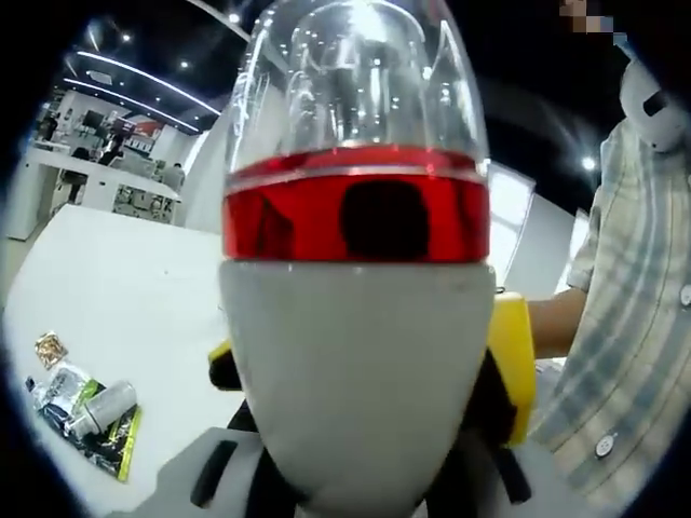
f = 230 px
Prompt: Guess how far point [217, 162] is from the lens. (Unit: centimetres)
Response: 213.0 centimetres.

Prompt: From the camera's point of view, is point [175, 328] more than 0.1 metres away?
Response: Yes.

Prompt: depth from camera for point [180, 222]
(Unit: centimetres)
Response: 215.4 centimetres.

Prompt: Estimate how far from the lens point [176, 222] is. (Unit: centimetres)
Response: 218.9 centimetres.

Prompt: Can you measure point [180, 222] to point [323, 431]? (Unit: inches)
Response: 121.6 inches.

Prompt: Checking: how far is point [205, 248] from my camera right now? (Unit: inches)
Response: 31.9 inches.

